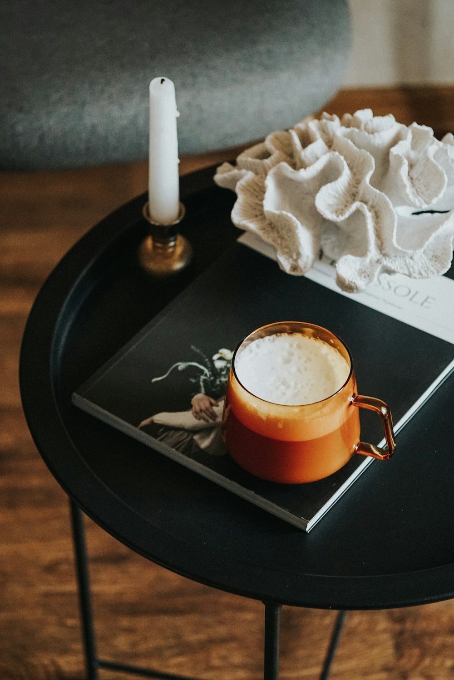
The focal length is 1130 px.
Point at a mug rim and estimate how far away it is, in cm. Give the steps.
Pixel: (300, 323)
Edges: (232, 360), (352, 366)
Span in pixels = sqrt((352 - 232)^2 + (366 - 360)^2) = 120 px
True span ≈ 8.2 cm
Distance from the camera = focal length * true span / span in pixels = 1130 * 8.2 / 120 = 77.2 cm
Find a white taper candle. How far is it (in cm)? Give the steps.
Pixel: (163, 152)
Edges: (162, 77), (163, 223)
Span in pixels = sqrt((163 - 162)^2 + (223 - 77)^2) = 146 px
True span ≈ 11.8 cm
Distance from the camera = focal length * true span / span in pixels = 1130 * 11.8 / 146 = 91.3 cm
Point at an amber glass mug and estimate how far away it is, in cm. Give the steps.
Pixel: (301, 425)
Edges: (223, 418), (392, 428)
Span in pixels = sqrt((392 - 223)^2 + (428 - 418)^2) = 169 px
True span ≈ 11.6 cm
Distance from the camera = focal length * true span / span in pixels = 1130 * 11.6 / 169 = 77.6 cm
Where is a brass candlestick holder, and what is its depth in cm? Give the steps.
Pixel: (164, 247)
Edges: (163, 277), (180, 202)
Span in pixels = sqrt((180 - 163)^2 + (277 - 202)^2) = 77 px
True span ≈ 6.8 cm
Distance from the camera = focal length * true span / span in pixels = 1130 * 6.8 / 77 = 99.8 cm
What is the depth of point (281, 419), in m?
0.761
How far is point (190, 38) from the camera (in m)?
1.335
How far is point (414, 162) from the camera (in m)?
0.902
